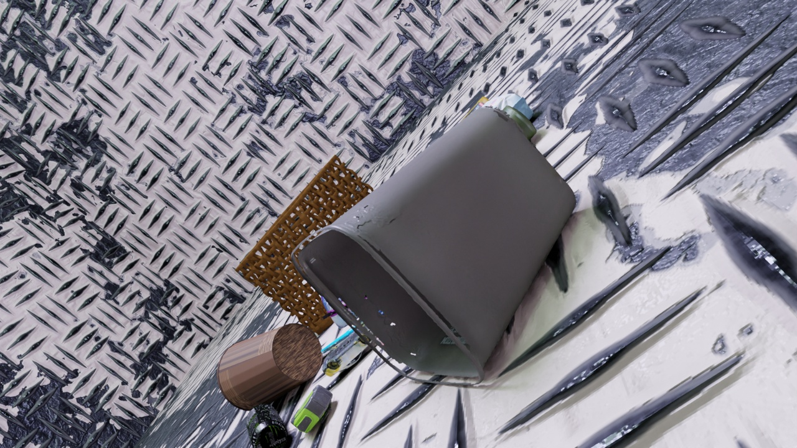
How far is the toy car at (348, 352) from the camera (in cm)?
84.5
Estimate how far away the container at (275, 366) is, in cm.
101.7
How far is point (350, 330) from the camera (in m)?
0.883
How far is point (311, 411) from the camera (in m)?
0.761
